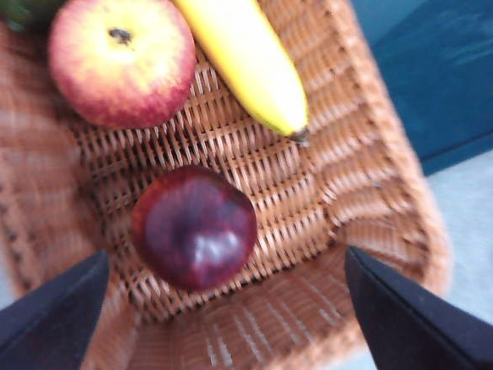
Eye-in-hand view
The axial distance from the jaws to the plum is 1.8 in.
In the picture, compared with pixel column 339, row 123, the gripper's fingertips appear lower.
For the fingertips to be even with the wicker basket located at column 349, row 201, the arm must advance 4.0 in.
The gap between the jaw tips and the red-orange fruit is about 4.2 in.
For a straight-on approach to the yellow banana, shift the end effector 0.1 in right and 2.5 in up.
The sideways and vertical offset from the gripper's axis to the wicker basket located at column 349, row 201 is 2.8 in right and 1.1 in down.
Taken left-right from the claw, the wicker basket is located 2.8 in right.
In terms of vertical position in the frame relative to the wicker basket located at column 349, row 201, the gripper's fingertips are further down.
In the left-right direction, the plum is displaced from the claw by 0.6 in left.
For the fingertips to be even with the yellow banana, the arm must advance 4.5 in.
